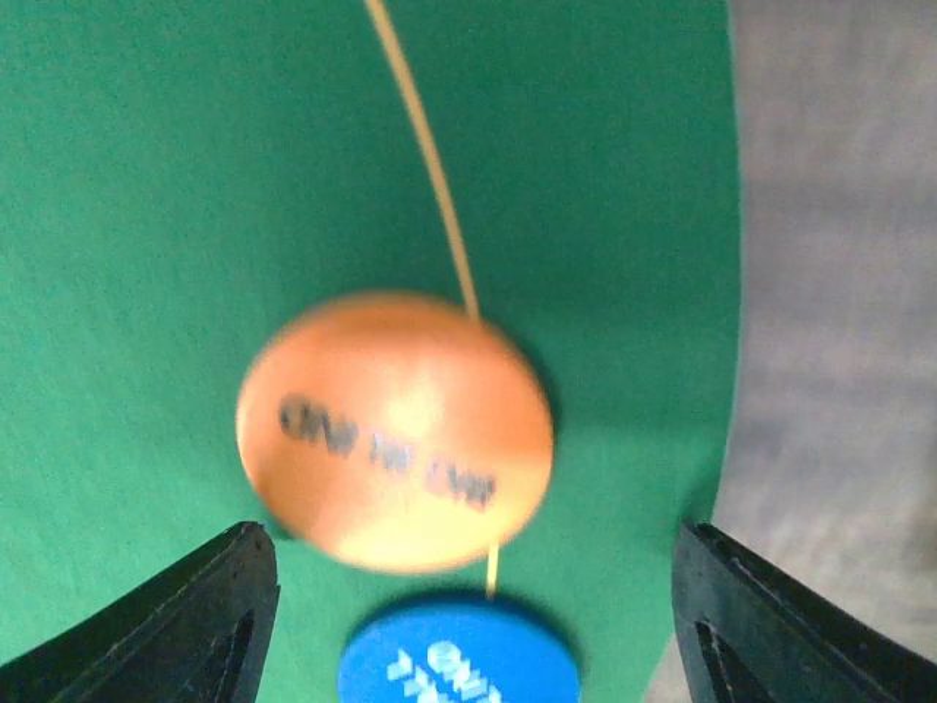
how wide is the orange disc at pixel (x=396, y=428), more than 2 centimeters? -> yes
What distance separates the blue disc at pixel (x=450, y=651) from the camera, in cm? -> 10.8
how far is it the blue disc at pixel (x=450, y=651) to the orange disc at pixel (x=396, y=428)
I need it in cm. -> 5.2
